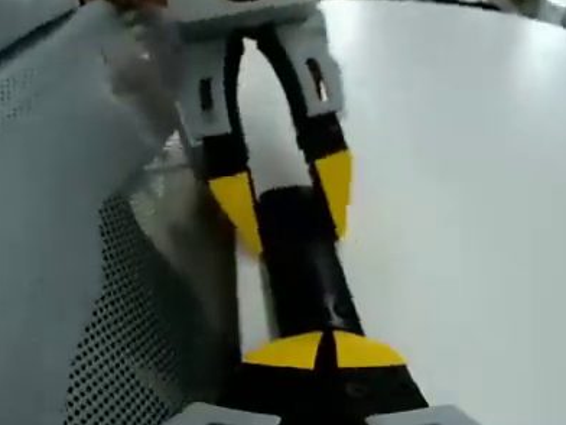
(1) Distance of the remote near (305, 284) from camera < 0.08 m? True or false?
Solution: False.
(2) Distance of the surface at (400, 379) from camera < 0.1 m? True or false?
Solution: True.
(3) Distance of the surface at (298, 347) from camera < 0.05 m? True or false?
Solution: False.
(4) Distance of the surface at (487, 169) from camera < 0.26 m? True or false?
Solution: True.
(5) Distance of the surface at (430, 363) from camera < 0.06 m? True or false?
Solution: False.
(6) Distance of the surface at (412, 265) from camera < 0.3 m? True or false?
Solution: True.
